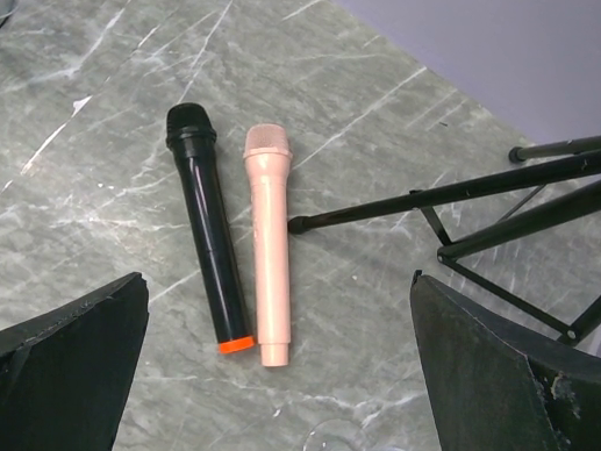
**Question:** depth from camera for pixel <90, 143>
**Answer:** 46.0cm

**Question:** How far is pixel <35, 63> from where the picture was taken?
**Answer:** 46.9cm

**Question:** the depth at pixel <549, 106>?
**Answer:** 51.4cm

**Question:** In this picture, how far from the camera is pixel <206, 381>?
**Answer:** 42.6cm

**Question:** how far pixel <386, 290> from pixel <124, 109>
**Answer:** 33.2cm

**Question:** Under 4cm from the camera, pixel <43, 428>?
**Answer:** No

